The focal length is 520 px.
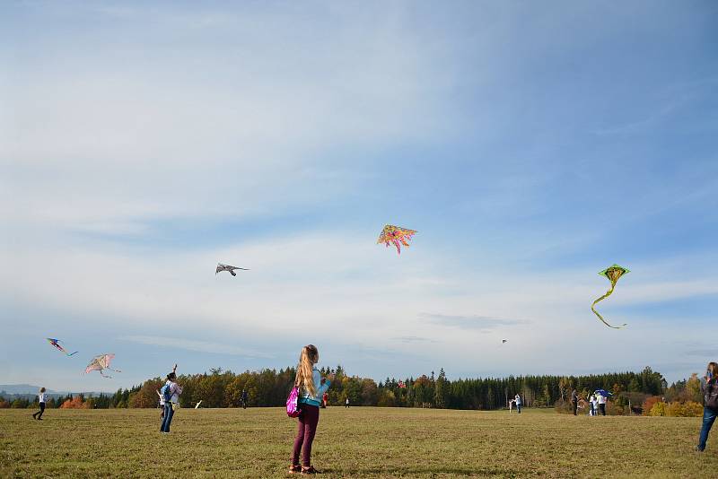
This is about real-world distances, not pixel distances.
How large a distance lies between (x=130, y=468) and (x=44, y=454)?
3.87 meters

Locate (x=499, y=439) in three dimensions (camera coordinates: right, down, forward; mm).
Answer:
(5379, 7681, 19891)

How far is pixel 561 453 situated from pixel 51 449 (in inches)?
597

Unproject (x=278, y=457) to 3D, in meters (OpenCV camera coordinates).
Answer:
(-2.18, 5.93, 14.09)

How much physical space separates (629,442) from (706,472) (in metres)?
6.79

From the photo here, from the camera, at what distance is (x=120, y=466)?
12148 millimetres

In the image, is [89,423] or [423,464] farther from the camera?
[89,423]

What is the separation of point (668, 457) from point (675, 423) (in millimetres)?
16919

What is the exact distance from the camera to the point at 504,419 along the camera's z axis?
38156mm

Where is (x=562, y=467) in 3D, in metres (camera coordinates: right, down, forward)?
(5.19, 5.83, 13.25)

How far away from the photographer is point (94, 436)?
64.7 feet

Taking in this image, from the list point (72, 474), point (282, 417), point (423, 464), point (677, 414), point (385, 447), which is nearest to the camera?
point (72, 474)

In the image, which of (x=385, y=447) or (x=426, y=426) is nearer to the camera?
(x=385, y=447)

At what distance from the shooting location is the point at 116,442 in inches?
687

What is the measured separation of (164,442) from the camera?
57.9 feet

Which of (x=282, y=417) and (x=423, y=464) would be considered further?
(x=282, y=417)

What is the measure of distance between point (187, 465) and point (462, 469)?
262 inches

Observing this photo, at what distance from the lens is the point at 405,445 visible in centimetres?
1786

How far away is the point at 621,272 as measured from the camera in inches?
1072

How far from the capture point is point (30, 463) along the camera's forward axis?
12344 millimetres

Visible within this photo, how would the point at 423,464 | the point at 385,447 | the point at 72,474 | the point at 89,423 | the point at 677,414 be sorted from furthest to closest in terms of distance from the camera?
the point at 677,414 > the point at 89,423 > the point at 385,447 > the point at 423,464 > the point at 72,474

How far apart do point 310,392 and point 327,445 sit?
7.34 meters

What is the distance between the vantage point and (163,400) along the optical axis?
20.7m
